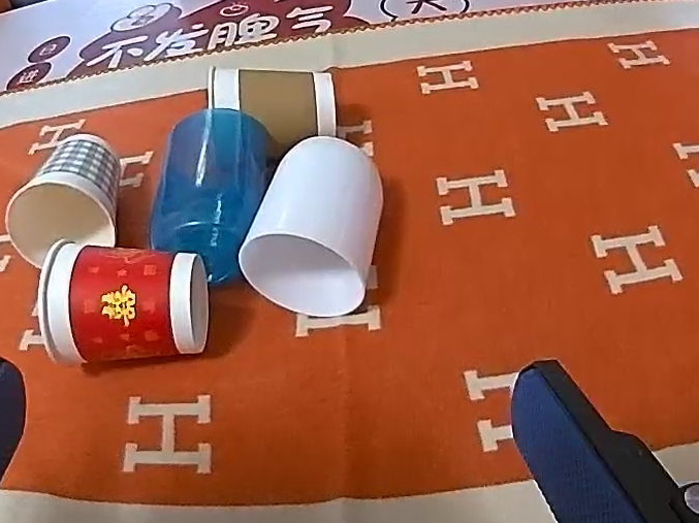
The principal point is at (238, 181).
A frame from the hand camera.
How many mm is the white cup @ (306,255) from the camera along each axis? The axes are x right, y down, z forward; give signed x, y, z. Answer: (19, 29, 322)
